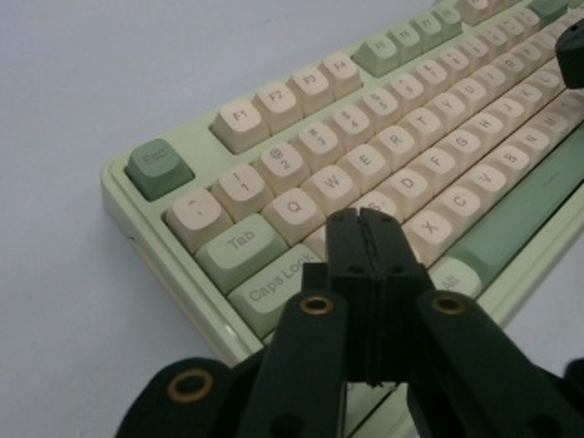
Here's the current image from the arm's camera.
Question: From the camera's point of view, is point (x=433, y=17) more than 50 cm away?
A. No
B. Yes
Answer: A

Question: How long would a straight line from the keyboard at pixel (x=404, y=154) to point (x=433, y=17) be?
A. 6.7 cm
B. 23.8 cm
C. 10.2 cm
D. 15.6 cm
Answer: C

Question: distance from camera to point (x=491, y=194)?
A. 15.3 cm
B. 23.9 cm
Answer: A

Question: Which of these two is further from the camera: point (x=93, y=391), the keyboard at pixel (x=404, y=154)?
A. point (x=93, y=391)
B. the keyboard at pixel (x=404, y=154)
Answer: B

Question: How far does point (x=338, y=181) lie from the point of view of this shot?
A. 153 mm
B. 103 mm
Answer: A

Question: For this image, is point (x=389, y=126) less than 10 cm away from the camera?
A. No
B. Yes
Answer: A

